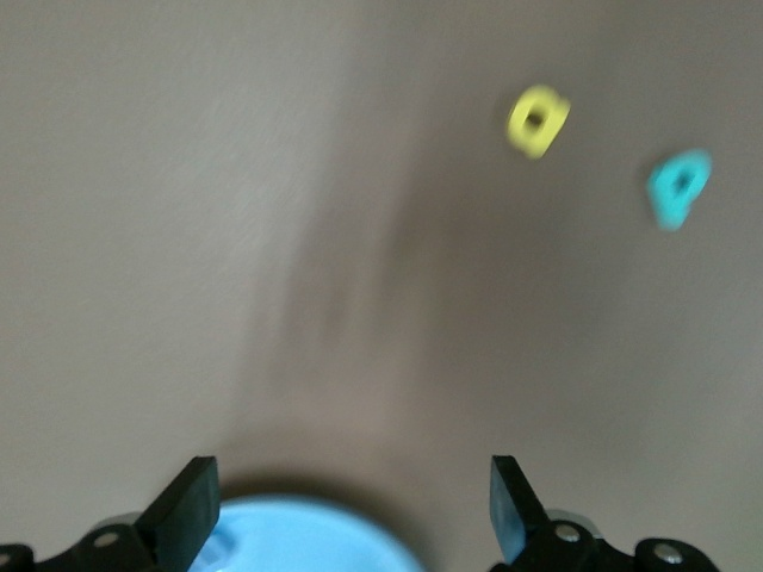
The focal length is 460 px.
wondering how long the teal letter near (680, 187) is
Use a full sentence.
The longest measurement of the teal letter near (680, 187) is around 3.9cm.
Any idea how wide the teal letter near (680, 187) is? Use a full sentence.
The width across the teal letter near (680, 187) works out to 2.7cm.
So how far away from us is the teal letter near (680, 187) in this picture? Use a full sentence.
The teal letter near (680, 187) appears at a camera distance of 24.0cm.
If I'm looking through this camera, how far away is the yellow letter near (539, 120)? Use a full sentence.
Along the camera's viewing axis, the yellow letter near (539, 120) is 22.7cm out.
